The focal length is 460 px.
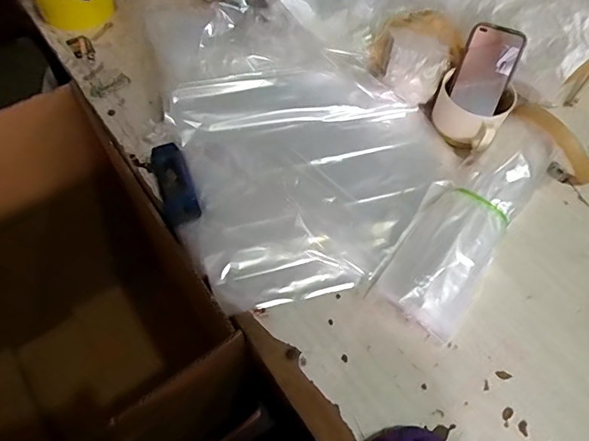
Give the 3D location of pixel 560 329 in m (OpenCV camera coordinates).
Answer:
(0.339, 0.138, 0.589)

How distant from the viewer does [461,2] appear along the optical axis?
2.458 ft

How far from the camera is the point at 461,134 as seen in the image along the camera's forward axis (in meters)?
0.72

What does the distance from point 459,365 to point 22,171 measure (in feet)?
2.46

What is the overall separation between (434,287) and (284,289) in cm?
18.6

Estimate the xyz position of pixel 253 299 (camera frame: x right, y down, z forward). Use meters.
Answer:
(-0.052, 0.101, 0.589)

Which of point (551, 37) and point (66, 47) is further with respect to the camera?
point (66, 47)

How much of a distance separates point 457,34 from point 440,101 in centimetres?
10.6

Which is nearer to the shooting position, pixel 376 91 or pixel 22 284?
pixel 376 91

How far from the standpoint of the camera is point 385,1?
737 mm

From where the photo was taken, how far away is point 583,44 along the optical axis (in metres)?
0.67

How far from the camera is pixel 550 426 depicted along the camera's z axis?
531mm

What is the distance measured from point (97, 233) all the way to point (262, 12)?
1.977 feet

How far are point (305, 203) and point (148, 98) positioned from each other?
317 millimetres

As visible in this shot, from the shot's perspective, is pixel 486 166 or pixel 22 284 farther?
pixel 22 284

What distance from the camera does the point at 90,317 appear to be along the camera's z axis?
1198 mm

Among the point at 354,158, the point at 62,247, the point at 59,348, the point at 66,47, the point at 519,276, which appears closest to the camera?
the point at 519,276

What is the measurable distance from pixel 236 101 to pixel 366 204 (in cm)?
26.0

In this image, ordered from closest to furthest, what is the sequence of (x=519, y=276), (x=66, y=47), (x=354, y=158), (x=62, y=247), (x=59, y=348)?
(x=519, y=276)
(x=354, y=158)
(x=66, y=47)
(x=62, y=247)
(x=59, y=348)

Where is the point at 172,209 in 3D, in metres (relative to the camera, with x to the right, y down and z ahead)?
(-0.168, -0.015, 0.641)

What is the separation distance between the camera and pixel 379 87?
73.4 centimetres

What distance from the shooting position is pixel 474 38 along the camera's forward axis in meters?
0.69

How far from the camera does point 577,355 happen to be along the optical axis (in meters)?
0.57
